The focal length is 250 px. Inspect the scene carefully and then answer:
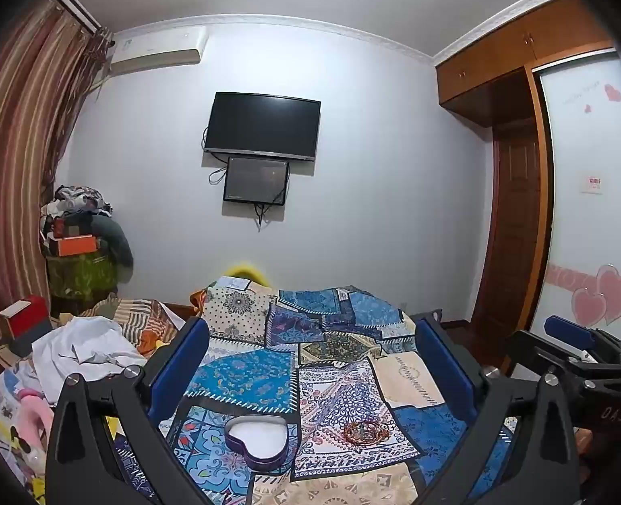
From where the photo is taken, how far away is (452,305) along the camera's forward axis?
2061 millimetres

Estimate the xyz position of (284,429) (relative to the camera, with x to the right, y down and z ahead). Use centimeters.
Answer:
(-4.0, 27.2, 30.8)

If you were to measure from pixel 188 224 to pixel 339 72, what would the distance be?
1.588 meters

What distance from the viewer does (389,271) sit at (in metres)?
1.856

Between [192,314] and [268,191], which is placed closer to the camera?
[192,314]

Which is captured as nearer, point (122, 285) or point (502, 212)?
point (122, 285)

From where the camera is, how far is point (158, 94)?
131.9 centimetres

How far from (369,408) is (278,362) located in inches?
10.95

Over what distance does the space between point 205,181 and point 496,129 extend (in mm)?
2651

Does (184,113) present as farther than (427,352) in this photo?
Yes

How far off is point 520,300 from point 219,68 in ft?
9.655

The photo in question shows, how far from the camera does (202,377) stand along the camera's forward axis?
0.413 meters

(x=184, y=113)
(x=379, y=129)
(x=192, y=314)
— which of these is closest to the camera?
(x=192, y=314)

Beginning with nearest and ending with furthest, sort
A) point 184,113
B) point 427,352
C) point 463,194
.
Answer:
point 427,352 < point 184,113 < point 463,194

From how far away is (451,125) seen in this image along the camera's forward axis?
69.14 inches

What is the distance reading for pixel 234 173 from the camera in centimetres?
146.8

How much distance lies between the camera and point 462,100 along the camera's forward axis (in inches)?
58.81

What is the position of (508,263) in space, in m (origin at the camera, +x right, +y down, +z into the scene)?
(1.705, 0.101, 1.637)

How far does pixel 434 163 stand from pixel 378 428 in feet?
6.601

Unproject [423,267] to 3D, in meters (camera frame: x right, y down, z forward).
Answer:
(0.945, 0.130, 1.913)

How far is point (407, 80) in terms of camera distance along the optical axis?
161.7 cm

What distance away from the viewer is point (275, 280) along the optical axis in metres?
1.715

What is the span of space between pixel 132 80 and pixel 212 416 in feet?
7.528
